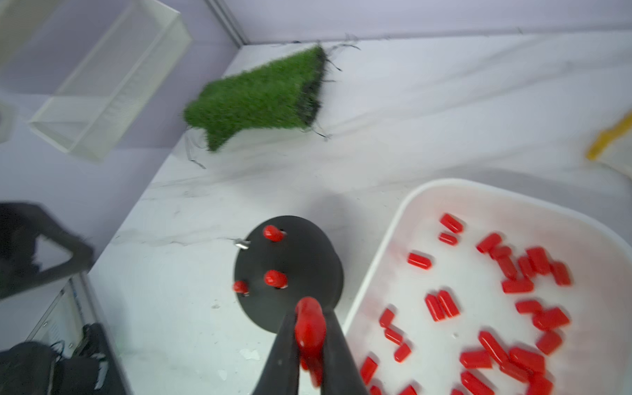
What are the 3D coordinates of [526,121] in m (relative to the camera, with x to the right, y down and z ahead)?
(0.254, -0.087, 0.292)

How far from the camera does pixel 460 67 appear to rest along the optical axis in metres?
0.355

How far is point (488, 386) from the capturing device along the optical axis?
0.218 m

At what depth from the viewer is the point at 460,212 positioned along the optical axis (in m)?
0.269

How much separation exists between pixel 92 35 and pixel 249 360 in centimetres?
65.5

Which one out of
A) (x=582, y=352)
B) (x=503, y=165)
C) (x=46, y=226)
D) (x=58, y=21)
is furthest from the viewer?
(x=58, y=21)

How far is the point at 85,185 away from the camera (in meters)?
0.546

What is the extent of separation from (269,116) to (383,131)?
0.685 ft

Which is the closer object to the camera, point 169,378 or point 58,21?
point 169,378

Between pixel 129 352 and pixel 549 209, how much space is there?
60.6 centimetres

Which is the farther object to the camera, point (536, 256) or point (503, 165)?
point (503, 165)

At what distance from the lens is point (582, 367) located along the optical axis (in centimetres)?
19.0

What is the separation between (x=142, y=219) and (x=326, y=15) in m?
0.608

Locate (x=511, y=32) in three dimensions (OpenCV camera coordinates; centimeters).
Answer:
(29.5, -23.3, 35.9)

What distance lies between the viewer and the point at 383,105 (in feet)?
1.268

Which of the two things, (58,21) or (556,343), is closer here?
(556,343)

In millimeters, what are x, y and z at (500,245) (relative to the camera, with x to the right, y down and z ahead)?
(190, 45, 252)

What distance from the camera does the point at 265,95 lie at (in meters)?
0.428

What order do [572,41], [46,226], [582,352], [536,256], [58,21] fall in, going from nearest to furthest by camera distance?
[46,226] → [582,352] → [536,256] → [572,41] → [58,21]

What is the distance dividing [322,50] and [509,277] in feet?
1.519

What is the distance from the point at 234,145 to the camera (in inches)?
20.09

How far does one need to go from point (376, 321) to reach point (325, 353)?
21.8 cm

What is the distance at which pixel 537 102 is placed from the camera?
0.965 feet
